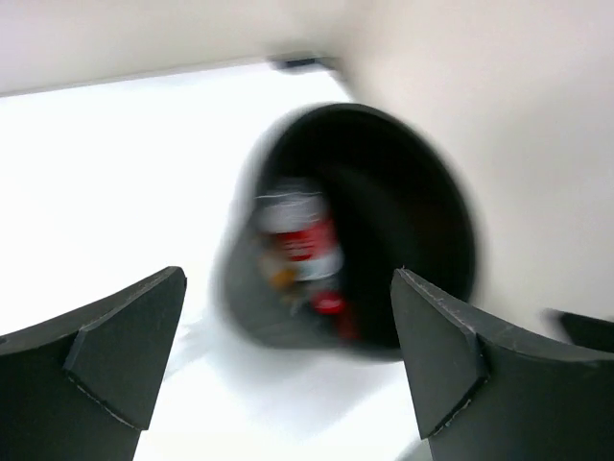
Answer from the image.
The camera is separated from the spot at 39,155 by 48.9 centimeters.
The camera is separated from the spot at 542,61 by 53.4 centimeters.
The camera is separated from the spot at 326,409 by 52.6 centimeters.
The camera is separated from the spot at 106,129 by 53.4 centimeters.
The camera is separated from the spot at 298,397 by 51.7 centimeters.
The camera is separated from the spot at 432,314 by 10.4 centimeters.
